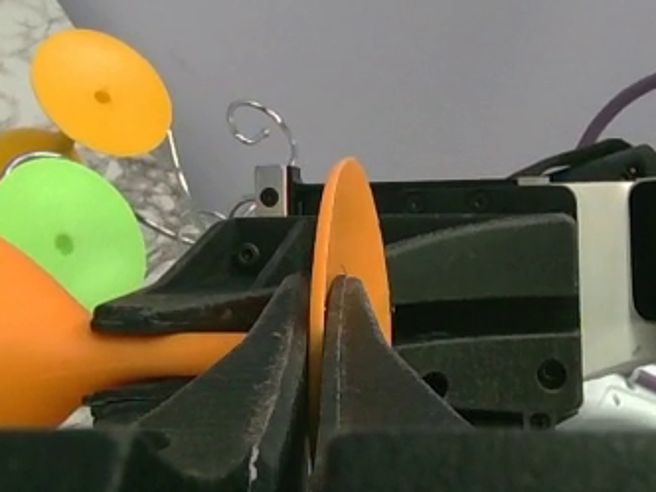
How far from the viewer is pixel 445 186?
22.3 cm

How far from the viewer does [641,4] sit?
0.684 m

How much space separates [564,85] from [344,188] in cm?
64.2

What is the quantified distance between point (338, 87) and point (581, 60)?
10.43 inches

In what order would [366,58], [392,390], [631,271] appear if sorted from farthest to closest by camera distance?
[366,58] > [631,271] > [392,390]

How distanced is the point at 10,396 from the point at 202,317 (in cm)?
3.9

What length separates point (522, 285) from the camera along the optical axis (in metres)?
0.203

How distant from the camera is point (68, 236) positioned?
334 millimetres

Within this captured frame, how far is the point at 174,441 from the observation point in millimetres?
76

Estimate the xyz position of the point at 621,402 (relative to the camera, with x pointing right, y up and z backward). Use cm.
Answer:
(15.3, -8.1, -40.3)

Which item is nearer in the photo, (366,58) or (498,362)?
(498,362)

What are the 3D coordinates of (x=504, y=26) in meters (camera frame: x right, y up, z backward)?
(0.175, 0.217, -0.747)

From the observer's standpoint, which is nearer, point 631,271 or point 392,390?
point 392,390

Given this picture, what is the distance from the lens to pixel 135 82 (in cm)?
41.1

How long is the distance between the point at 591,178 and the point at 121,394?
18.8cm

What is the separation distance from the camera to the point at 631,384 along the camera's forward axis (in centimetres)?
41.9

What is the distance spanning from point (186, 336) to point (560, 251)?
10.2 cm

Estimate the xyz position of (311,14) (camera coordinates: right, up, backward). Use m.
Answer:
(-0.018, 0.255, -0.840)

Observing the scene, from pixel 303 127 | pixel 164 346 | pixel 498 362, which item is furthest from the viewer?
pixel 303 127

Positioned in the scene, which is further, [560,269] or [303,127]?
[303,127]

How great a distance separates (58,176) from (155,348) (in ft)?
0.657

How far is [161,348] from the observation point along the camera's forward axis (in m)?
0.159

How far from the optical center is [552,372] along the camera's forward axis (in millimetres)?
208
